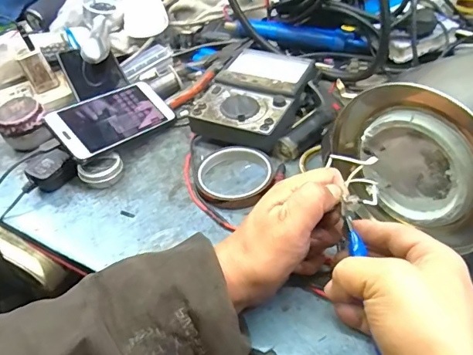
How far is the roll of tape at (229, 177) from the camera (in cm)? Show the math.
Edge pixels: (195, 177), (273, 177)
Actual size across the line of sight ≈ 8.5 cm
Apparent size = 273 − 195 = 78 px
Focal length ≈ 440 px
Depth = focal length × actual size / apparent size = 440 × 8.5 / 78 = 47.9 cm
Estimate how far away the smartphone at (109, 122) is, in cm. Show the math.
Edge pixels: (58, 140), (162, 99)
Actual size across the line of sight ≈ 14.0 cm
Apparent size = √((162 − 58)² + (140 − 99)²) = 112 px
Depth = focal length × actual size / apparent size = 440 × 14.0 / 112 = 55.0 cm
